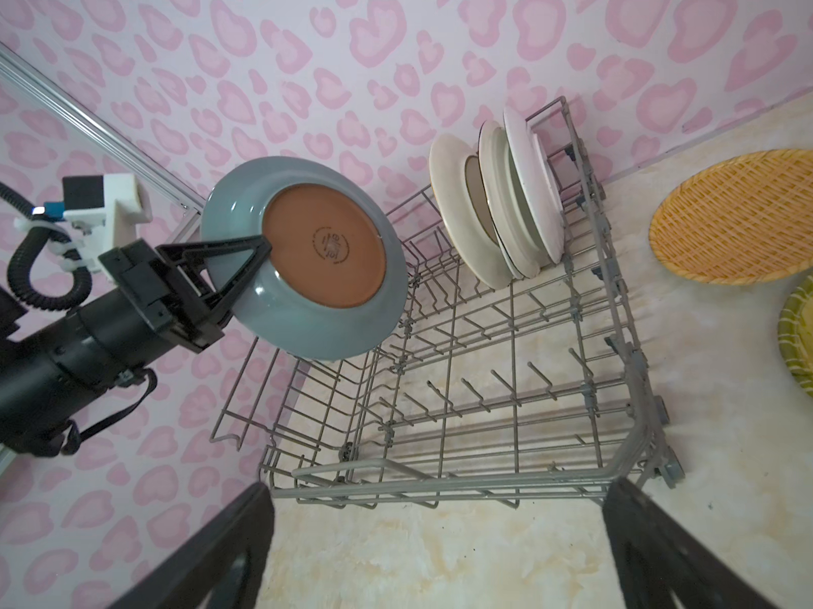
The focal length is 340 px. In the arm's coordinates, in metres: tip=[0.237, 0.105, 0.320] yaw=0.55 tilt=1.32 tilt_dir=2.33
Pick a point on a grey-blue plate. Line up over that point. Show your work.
Grey-blue plate: at (320, 311)
Where the gripper would land: (678, 603)
Gap right in the picture ~ -0.169 m
Gap up in the picture ~ 0.199 m
Picture right, in the arm's axes = (cos(yaw), sin(yaw)) = (cos(0.55), sin(0.55)) = (0.853, 0.523)
Picture up, in the arm's axes = (-sin(yaw), cos(yaw)) = (-0.523, 0.853)
Move = gap right * picture right + gap up * picture up = -0.169 * (0.853, 0.523) + 0.199 * (-0.523, 0.853) = (-0.248, 0.081) m
New position = tip + move = (0.237, 0.105) + (-0.248, 0.081) = (-0.011, 0.186) m
Distance to move = sqrt((-0.248)**2 + 0.081**2) = 0.261 m
Lined up before moving (within 0.02 m)? 0.261 >= 0.02, so no
